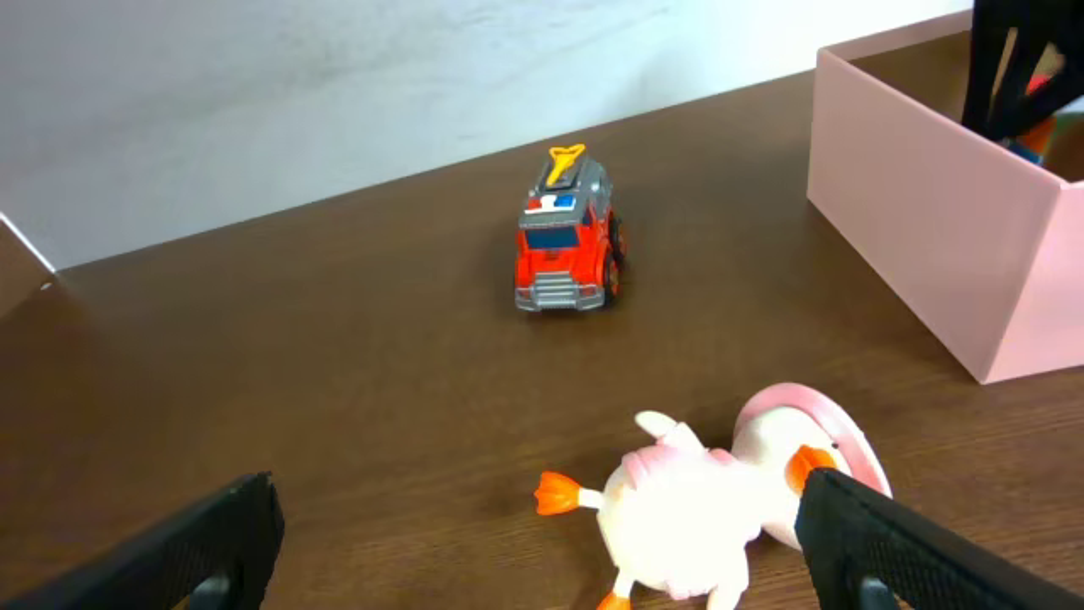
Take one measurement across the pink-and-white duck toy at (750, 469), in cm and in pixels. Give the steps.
True size ≈ 10.2 cm
Opposite edges: (611, 558), (843, 410)
Size in pixels = √((843 - 611)² + (558 - 410)²) = 275 px
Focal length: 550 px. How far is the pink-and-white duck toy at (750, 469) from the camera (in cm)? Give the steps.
Distance from the camera = focal length × true size / size in pixels = 550 × 10.2 / 275 = 20.4 cm
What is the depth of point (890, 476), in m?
0.23
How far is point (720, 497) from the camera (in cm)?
19.2
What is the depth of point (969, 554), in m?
0.06
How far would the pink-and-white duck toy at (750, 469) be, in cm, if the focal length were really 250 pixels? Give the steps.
Distance from the camera = focal length × true size / size in pixels = 250 × 10.2 / 275 = 9.3 cm
